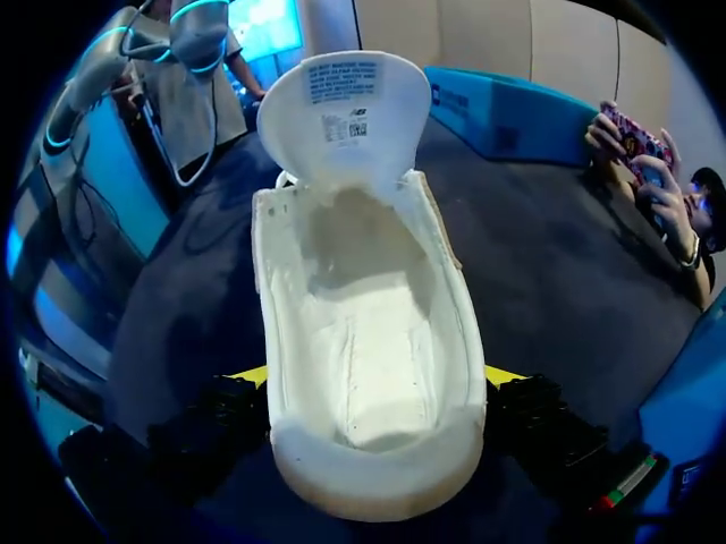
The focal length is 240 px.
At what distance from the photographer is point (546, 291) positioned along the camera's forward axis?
17.9cm

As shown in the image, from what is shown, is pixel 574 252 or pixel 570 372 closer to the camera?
pixel 570 372

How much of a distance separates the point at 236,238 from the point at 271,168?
21.1 cm

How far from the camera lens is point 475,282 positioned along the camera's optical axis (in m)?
0.194

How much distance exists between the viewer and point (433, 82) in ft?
1.389

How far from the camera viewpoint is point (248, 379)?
0.078 meters

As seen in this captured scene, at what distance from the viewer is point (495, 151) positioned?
32.4 centimetres

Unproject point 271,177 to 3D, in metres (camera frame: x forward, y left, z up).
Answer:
(0.374, 0.194, 0.184)

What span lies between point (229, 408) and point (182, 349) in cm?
20.3

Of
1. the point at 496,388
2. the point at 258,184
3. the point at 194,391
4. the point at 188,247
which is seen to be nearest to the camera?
the point at 496,388

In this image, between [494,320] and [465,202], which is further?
[465,202]

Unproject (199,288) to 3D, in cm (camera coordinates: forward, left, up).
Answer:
(22.9, 21.7, -1.2)

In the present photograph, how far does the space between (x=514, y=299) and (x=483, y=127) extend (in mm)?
302

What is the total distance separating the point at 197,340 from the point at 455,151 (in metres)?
0.460

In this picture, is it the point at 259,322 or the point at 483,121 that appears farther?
the point at 483,121

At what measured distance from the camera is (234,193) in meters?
0.366

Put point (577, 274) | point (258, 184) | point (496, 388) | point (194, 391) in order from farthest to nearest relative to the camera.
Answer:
point (258, 184) > point (577, 274) > point (194, 391) > point (496, 388)

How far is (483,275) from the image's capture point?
198 millimetres

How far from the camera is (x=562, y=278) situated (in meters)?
0.184

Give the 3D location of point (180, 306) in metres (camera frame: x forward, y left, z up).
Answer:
(0.215, 0.240, -0.034)

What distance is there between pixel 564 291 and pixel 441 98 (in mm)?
494

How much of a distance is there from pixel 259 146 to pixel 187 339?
0.572 m

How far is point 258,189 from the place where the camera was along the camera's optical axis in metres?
0.352
